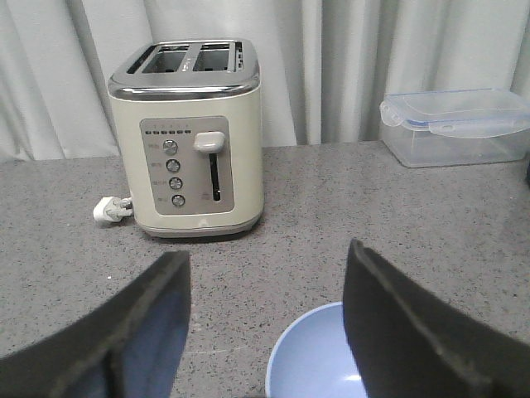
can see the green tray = N
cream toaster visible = Y
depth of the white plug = 48.5 centimeters
